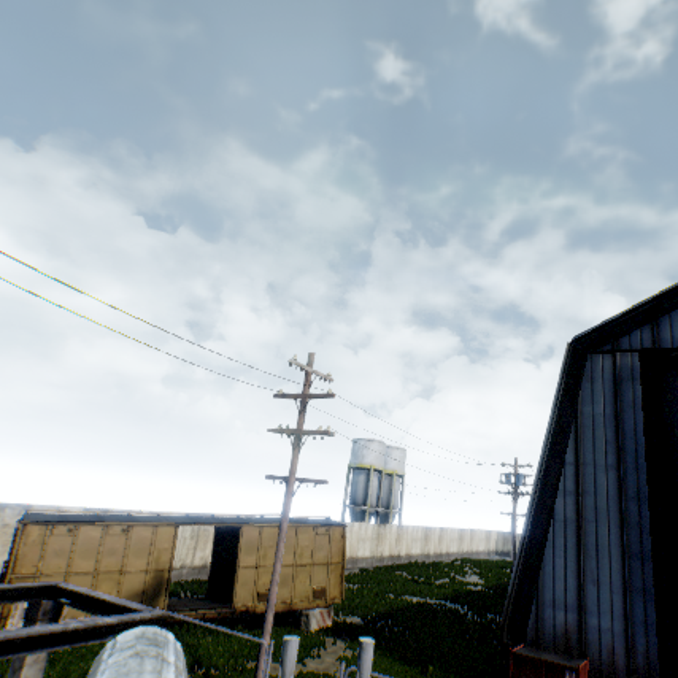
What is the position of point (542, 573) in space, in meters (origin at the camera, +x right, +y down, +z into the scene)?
(6.66, 7.60, 16.03)

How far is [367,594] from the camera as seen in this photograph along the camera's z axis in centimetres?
3096

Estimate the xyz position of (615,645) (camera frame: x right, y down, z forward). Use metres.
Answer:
(8.17, 8.99, 14.38)

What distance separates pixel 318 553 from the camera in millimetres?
23433

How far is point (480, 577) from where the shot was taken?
46897 mm

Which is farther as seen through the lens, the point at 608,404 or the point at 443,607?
the point at 443,607

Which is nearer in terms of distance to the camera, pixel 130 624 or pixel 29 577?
pixel 130 624

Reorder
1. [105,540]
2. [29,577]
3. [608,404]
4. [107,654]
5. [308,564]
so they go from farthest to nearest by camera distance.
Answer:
1. [308,564]
2. [105,540]
3. [29,577]
4. [608,404]
5. [107,654]

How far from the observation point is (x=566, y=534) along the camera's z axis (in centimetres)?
1598

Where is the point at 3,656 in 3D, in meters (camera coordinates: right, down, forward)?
(-3.05, 2.94, 5.11)

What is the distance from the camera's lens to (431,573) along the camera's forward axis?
1773 inches

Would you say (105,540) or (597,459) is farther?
(105,540)

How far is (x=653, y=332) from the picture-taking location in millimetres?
16343

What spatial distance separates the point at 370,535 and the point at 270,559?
2683 cm

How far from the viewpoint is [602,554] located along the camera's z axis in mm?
15241

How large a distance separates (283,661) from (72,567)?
1738 centimetres

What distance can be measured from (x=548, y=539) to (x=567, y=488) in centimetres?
176

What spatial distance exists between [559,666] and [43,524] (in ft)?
56.2

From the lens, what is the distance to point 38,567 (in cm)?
1840

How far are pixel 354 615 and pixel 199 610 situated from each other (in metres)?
9.07

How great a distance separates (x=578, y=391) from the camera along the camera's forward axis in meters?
17.0

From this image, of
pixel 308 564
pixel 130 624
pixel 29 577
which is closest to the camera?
pixel 130 624

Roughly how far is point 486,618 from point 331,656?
12.4 m
